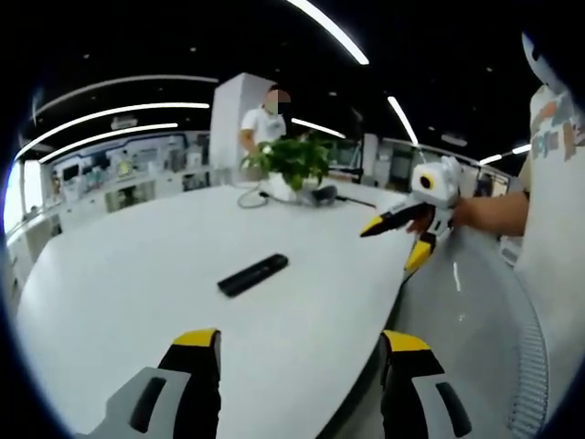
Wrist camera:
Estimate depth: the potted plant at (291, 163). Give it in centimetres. around 70.6 cm
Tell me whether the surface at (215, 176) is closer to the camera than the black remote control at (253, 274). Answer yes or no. no
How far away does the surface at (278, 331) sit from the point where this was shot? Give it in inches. around 9.5 in
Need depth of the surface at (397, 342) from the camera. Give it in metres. around 0.082 m
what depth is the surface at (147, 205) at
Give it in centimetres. around 71.8 cm
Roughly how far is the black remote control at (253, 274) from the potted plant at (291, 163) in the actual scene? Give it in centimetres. around 50.6 cm
